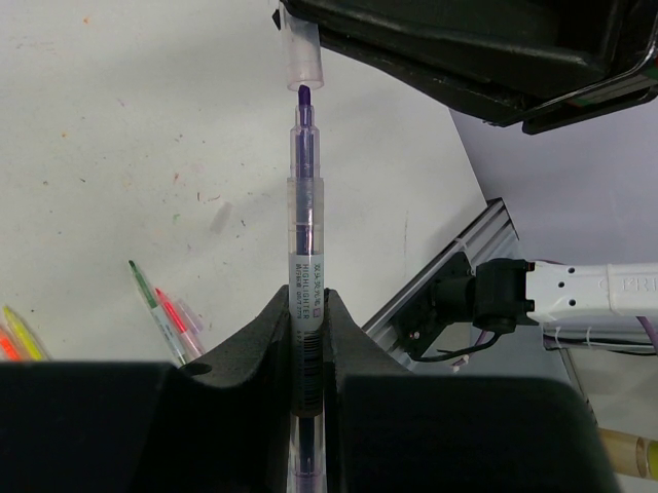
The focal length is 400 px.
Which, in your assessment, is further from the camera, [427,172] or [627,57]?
[427,172]

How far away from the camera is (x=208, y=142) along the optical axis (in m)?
0.405

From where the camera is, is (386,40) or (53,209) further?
(53,209)

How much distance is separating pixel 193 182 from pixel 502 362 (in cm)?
58.4

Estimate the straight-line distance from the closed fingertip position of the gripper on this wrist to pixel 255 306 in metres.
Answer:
0.275

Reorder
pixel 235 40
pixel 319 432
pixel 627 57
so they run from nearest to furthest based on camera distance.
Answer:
pixel 627 57 < pixel 319 432 < pixel 235 40

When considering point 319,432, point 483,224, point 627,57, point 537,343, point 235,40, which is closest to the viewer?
point 627,57

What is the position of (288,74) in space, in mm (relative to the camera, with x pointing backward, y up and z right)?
(-105, 46, -10)

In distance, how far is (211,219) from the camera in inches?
15.58

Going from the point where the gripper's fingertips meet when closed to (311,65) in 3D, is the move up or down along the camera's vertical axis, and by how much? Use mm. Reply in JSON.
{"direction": "up", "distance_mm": 66}

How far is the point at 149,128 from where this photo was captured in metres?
0.370

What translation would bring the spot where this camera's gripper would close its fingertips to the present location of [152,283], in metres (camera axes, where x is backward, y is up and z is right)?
(-0.203, -0.013, -0.148)

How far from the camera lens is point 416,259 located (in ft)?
1.920

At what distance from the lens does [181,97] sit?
1.291 feet

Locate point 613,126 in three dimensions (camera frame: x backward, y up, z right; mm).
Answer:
(-592, 182, 425)

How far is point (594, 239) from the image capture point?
2.248 feet

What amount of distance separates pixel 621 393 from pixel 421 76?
3.440ft

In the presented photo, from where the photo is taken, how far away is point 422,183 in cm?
61.9

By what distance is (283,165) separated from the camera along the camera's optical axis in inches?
18.05

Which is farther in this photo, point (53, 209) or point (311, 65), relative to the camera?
point (53, 209)

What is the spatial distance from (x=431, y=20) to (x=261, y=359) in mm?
93

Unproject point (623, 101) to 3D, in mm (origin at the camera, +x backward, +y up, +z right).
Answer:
(-105, 39, 78)

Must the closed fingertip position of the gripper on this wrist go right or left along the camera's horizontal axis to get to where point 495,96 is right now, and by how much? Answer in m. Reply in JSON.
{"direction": "right", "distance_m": 0.056}

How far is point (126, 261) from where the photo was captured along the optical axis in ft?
1.122

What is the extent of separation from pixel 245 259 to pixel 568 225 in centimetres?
58.7

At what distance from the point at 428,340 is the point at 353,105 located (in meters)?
0.340

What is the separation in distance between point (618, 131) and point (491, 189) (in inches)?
8.62
